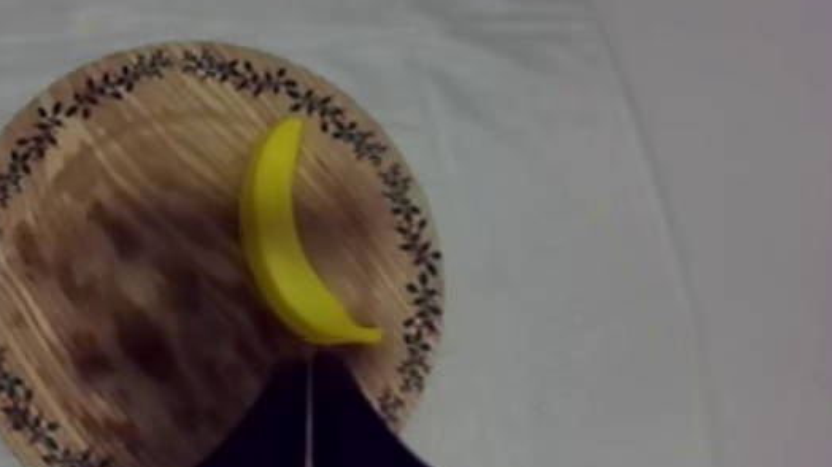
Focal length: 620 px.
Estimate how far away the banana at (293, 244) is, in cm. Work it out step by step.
Physical size ≈ 12.1 cm
Endpoints: (257, 148), (331, 343)
Size in the image = √((331 − 257)² + (343 − 148)²) = 209 px
Distance from the camera = focal length × physical size / size in the image = 620 × 12.1 / 209 = 35.9 cm
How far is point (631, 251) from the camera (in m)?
0.446
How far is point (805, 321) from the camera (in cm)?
36.9
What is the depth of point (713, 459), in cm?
43.2
